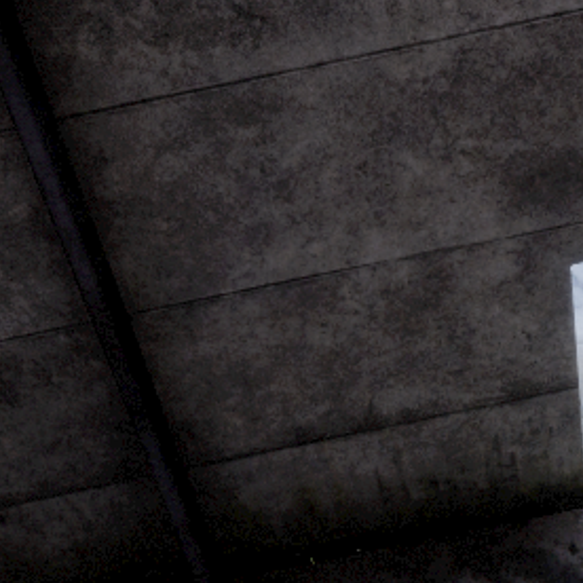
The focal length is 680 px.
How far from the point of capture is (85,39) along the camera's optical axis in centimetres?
355

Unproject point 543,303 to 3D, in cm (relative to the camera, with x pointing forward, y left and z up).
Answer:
(450, -169, -5)

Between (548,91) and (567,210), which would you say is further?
(567,210)

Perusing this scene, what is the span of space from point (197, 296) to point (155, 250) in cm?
41

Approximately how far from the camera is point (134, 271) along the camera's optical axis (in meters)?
4.32

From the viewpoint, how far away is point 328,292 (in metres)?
4.43

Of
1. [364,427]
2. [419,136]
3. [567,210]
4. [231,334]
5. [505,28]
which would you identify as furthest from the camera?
[364,427]

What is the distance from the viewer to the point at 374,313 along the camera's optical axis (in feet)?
14.8

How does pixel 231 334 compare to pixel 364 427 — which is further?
pixel 364 427

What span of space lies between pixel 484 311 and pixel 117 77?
2.75 meters

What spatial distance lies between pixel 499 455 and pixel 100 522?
9.77 ft

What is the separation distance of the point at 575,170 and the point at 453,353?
58.8 inches

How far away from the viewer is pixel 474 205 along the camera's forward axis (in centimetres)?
412

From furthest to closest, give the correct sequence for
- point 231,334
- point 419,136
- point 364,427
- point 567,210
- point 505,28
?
1. point 364,427
2. point 231,334
3. point 567,210
4. point 419,136
5. point 505,28

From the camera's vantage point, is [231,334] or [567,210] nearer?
[567,210]

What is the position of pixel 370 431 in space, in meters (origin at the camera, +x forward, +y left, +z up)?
(5.05, -0.58, -0.96)

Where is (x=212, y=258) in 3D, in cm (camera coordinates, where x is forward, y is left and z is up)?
(428, 48, 23)

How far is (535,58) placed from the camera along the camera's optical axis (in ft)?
11.9

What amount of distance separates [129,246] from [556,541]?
382cm

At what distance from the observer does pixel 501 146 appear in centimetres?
391

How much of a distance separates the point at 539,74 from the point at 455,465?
2.95 meters

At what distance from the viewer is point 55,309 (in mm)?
4451

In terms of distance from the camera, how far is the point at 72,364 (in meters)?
4.68
